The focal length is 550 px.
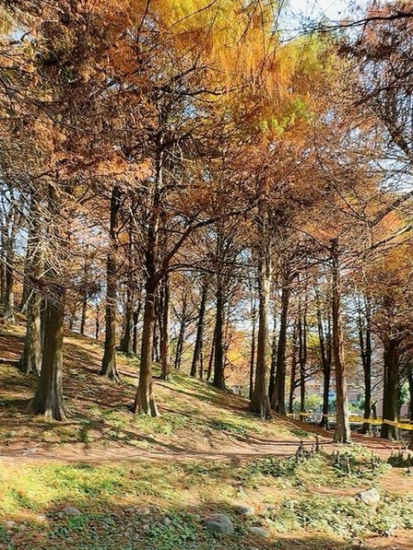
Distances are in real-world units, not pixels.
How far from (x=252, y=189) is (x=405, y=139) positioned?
4.90 meters

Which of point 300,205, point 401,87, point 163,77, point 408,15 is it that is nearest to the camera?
point 408,15

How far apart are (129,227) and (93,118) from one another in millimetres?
5391

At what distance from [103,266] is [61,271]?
185 inches

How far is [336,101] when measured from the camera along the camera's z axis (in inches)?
320

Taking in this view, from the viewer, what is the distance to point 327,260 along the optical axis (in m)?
13.1

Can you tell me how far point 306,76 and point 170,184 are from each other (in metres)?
3.60

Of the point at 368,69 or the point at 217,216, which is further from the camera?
the point at 217,216

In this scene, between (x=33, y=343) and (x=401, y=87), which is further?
(x=33, y=343)

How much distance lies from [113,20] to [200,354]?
20131 millimetres

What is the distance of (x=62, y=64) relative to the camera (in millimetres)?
7066

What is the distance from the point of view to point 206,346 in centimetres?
3267

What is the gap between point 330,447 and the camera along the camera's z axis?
1364cm

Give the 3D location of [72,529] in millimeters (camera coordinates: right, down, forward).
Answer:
(-1589, 3017, 6277)

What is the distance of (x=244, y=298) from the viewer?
22.3 metres

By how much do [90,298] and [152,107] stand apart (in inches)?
152

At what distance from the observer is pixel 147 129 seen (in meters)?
10.9

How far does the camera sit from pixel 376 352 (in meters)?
30.7

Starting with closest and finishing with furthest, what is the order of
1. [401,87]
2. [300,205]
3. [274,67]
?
[401,87], [274,67], [300,205]

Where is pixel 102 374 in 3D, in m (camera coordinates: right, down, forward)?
(-2.89, 2.77, 15.01)

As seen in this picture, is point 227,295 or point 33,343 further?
point 227,295

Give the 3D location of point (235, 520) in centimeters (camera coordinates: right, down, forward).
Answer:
(41, 351, 774)

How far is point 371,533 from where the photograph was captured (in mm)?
8045
